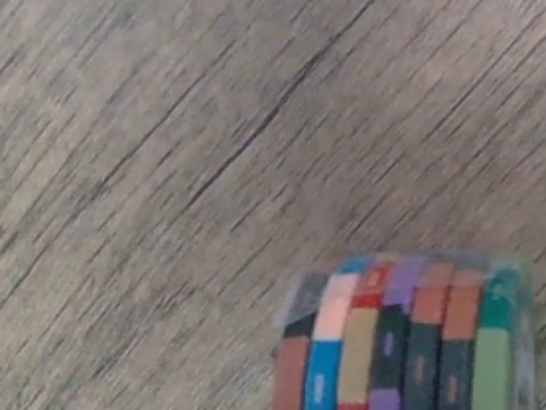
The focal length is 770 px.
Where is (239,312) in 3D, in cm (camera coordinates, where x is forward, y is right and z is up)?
(12.3, -0.5, -1.7)

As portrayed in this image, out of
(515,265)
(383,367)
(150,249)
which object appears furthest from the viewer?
(150,249)

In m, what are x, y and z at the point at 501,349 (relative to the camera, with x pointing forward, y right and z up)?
(0.078, 0.024, -0.015)

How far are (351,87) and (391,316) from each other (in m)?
0.040

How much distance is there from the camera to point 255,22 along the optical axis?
11.6 cm

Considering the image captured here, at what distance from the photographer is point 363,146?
11.2cm

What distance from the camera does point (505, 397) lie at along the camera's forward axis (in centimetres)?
7.6

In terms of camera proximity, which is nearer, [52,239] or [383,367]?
[383,367]

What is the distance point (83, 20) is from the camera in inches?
4.98

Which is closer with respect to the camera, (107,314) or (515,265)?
(515,265)

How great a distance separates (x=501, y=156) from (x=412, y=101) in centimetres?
1.5

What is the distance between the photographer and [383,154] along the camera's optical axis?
0.111 meters

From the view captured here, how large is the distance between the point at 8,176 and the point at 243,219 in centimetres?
4.2

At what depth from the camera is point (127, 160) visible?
127 mm

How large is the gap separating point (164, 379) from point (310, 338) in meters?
0.050

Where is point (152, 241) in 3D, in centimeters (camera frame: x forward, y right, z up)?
(12.7, -1.9, -0.6)

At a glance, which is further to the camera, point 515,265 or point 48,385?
point 48,385

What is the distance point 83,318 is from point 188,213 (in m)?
0.027

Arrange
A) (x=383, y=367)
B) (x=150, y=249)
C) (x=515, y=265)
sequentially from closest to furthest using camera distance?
(x=383, y=367)
(x=515, y=265)
(x=150, y=249)

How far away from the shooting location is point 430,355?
0.080m

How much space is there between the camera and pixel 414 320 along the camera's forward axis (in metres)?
0.083

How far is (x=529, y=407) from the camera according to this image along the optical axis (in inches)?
3.58
